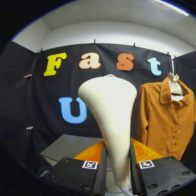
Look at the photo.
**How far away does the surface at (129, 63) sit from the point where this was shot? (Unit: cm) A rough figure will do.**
It's 90cm away.

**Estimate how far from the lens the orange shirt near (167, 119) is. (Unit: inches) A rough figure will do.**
13in, roughly.

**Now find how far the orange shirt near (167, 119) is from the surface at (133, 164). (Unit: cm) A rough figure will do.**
approx 40cm

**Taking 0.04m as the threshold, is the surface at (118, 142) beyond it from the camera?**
yes

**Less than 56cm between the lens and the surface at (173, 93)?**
yes

